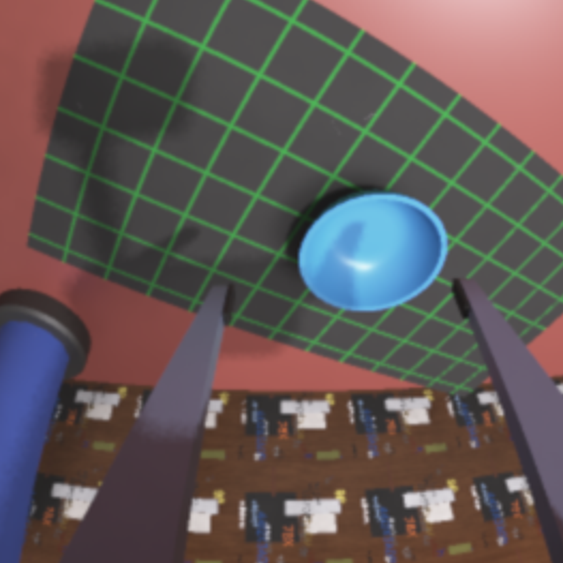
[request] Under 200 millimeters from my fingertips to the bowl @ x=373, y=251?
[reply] yes
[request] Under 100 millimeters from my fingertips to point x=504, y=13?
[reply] no
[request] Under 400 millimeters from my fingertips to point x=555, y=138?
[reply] yes
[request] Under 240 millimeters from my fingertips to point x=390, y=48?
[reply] yes
